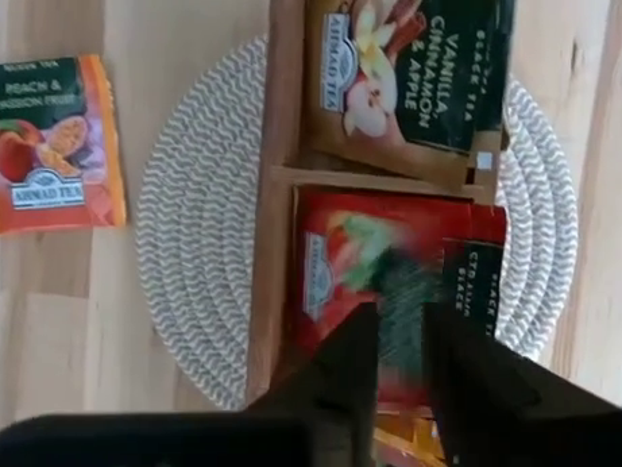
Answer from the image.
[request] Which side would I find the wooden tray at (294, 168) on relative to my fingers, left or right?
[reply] left
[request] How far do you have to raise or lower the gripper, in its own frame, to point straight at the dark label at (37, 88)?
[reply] 2.1 inches up
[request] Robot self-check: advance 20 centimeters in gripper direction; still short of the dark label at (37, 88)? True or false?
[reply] false
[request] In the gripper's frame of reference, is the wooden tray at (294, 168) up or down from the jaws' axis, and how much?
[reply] 1.1 inches up
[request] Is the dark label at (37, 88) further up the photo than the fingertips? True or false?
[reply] true
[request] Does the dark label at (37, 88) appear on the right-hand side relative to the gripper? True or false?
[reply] false
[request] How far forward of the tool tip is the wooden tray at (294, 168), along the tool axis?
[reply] approximately 2.0 inches
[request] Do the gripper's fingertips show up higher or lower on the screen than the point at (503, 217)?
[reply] lower
